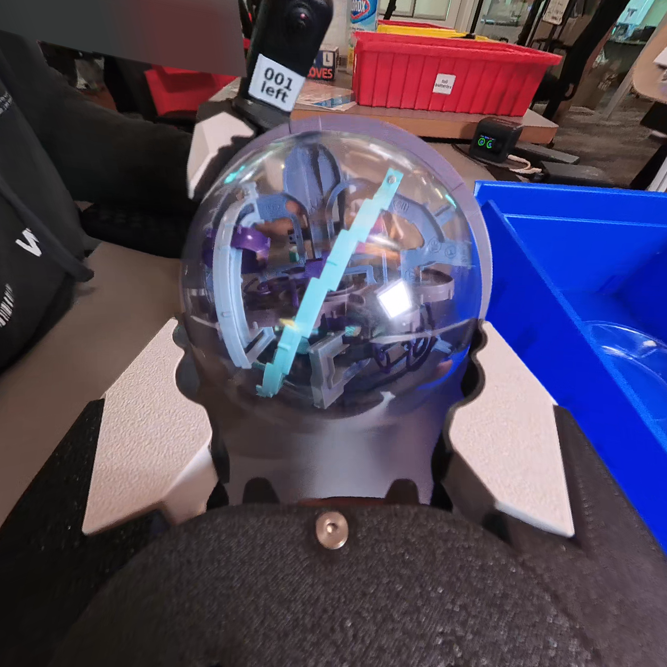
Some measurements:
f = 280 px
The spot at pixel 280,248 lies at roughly 11.1cm from the camera.
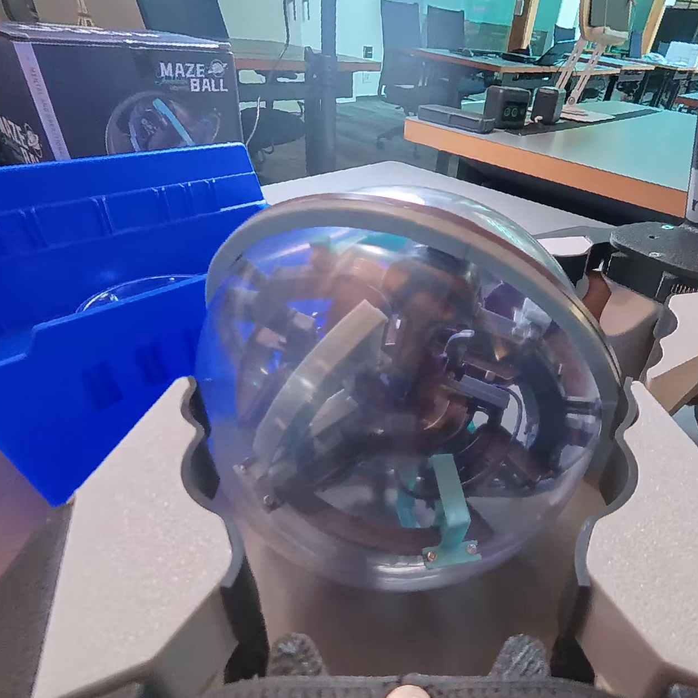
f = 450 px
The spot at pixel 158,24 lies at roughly 238.7cm from the camera.
